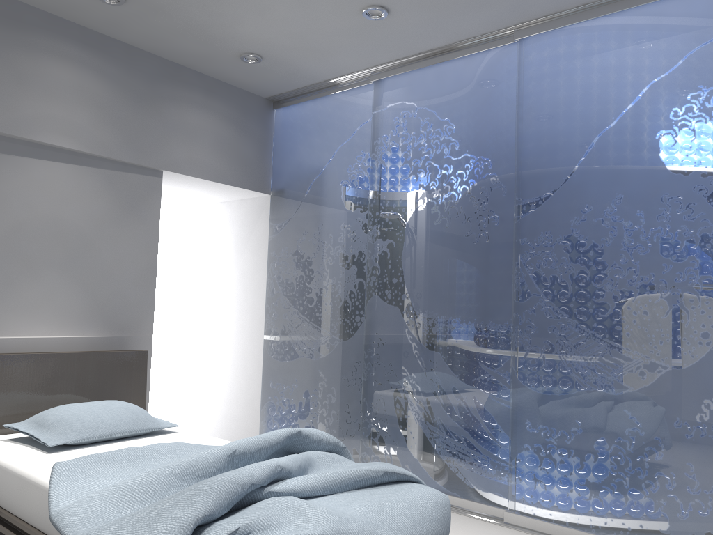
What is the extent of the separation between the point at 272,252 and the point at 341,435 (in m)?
1.49

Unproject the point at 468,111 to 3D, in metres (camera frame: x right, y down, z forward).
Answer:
(0.67, -0.93, 3.69)

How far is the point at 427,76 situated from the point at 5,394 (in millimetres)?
3010

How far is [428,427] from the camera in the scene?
370 cm

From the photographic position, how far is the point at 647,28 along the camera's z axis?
3.04 m

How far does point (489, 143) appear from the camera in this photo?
3586 millimetres

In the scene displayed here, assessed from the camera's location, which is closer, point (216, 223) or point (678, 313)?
point (678, 313)

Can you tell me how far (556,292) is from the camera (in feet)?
10.6

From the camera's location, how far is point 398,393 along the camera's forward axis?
152 inches

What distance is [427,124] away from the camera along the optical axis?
3880 millimetres

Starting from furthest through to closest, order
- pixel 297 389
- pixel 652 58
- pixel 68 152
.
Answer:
pixel 297 389
pixel 68 152
pixel 652 58

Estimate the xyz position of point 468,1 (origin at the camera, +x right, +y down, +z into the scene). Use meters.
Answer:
(0.59, -1.39, 3.23)

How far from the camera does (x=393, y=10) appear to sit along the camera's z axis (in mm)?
3356

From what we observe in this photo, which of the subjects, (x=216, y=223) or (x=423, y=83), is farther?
(x=216, y=223)

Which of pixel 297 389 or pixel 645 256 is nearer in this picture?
pixel 645 256

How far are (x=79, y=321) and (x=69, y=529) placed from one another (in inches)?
84.4

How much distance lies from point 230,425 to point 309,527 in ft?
11.0

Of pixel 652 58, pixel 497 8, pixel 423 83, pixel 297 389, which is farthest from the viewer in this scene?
pixel 297 389

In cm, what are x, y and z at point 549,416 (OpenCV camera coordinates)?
(100, 77, 320)

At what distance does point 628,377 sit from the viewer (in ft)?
9.73

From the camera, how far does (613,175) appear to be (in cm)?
309

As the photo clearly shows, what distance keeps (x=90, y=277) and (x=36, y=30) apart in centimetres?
143

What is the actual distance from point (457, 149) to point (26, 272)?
2589 mm
